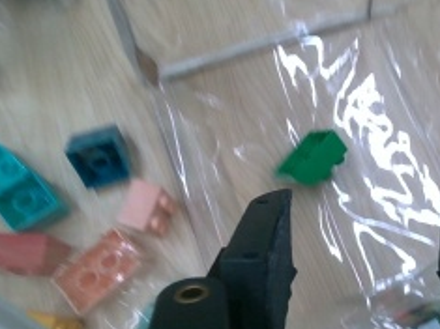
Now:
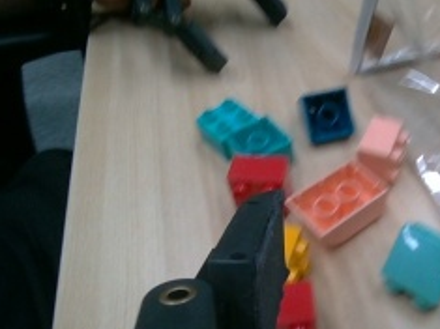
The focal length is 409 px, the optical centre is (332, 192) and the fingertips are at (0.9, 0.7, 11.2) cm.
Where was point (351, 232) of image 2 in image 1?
[107, 305]
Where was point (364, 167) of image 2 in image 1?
[124, 235]
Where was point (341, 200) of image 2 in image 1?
[101, 274]
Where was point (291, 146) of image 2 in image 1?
[64, 197]
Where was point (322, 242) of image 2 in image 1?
[82, 319]
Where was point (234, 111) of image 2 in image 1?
out of view
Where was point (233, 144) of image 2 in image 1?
out of view
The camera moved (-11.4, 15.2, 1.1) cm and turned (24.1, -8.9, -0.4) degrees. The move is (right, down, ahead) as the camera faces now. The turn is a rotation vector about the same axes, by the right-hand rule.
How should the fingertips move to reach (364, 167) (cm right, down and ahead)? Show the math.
Same point in image 1: (124, 235)
Lens distortion: small
Without the rotation = (124, 235) rotated by (-24.1, 8.9, 0.4) degrees = (176, 418)
Parallax in y = 418 - 167 = 251 px
Pixels from centre = 418 - 192 = 226 px
Depth = (focal length * move down - pixels from centre * move ahead) / parallax = (409 * 15.2 - 226 * 1.1) / 251 = (6216.8 - 248.6) / 251 = 5968.2 / 251 = 23.8 cm
Right of the camera = (x - centre x) * depth / focal length = (364 - 332) * 23.8 / 409 = 1.9 cm
Down from the camera = (y - centre y) * depth / focal length = (167 - 192) * 23.8 / 409 = -1.5 cm
Offset = (right, down, depth) - fingertips = (1.9, -1.5, 23.8) - (0.9, 0.7, 11.2) = (1.0, -2.2, 12.6) cm
Would the fingertips close on that exact spot? no
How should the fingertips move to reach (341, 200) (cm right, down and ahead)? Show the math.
Same point in image 1: (101, 274)
Lens distortion: small
Without the rotation = (101, 274) rotated by (-24.1, 8.9, 0.4) degrees = (144, 465)
Parallax in y = 465 - 200 = 265 px
Pixels from centre = 465 - 192 = 273 px
Depth = (focal length * move down - pixels from centre * move ahead) / parallax = (409 * 15.2 - 273 * 1.1) / 265 = (6216.8 - 300.3) / 265 = 5916.5 / 265 = 22.3 cm
Right of the camera = (x - centre x) * depth / focal length = (341 - 332) * 22.3 / 409 = 0.5 cm
Down from the camera = (y - centre y) * depth / focal length = (200 - 192) * 22.3 / 409 = 0.4 cm
Offset = (right, down, depth) - fingertips = (0.5, 0.4, 22.3) - (0.9, 0.7, 11.2) = (-0.4, -0.3, 11.1) cm
Would the fingertips close on that exact spot? no
